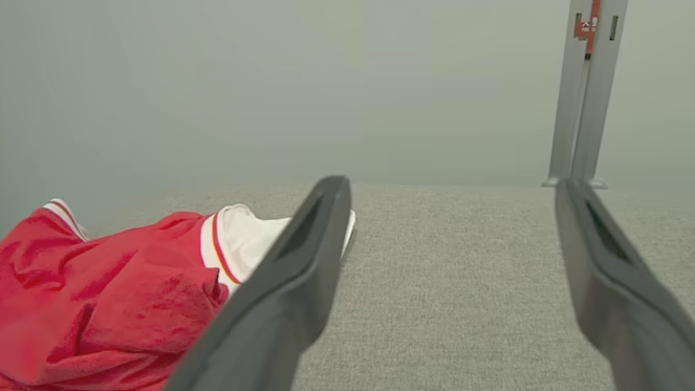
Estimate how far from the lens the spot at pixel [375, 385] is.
28.8 cm

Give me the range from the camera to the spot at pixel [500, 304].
33.1 cm

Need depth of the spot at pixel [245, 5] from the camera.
73.3 cm

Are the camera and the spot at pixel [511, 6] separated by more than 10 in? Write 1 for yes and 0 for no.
1

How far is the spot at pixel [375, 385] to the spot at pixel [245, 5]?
60.1 cm

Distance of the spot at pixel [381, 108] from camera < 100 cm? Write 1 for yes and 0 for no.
1

